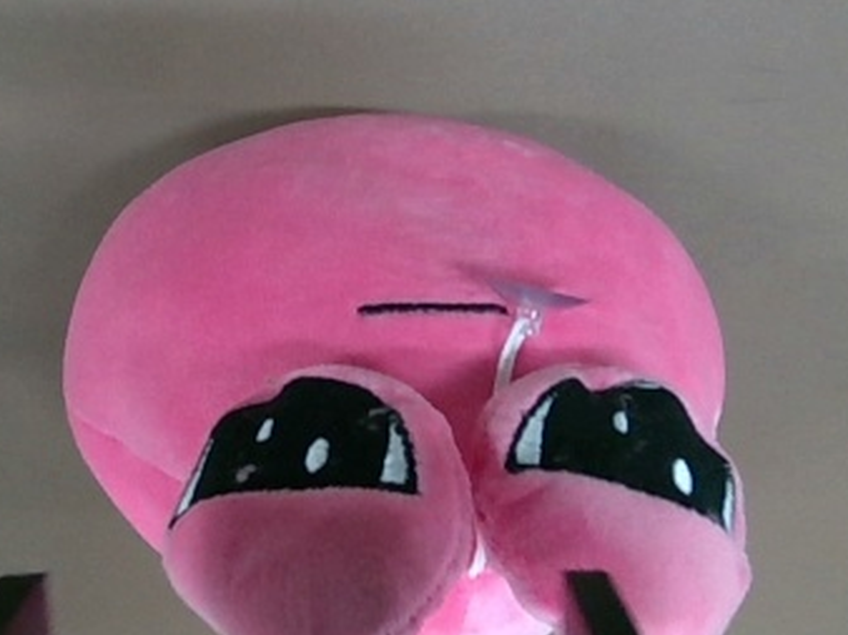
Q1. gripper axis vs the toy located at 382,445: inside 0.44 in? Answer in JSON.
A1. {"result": false}

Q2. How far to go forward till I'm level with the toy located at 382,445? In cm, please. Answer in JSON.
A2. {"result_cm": 1.9}

